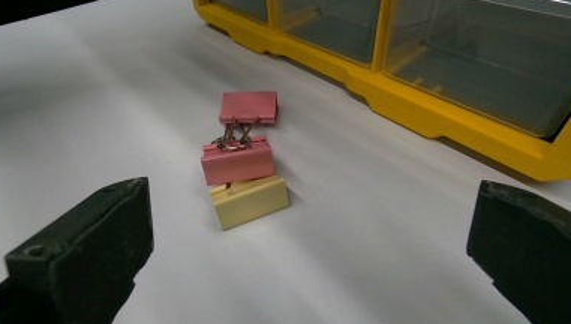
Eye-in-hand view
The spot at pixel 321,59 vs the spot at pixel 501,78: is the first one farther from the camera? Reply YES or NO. YES
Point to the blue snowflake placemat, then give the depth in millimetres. not visible
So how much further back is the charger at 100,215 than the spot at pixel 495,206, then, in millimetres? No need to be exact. not in frame
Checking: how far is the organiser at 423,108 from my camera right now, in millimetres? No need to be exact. 218
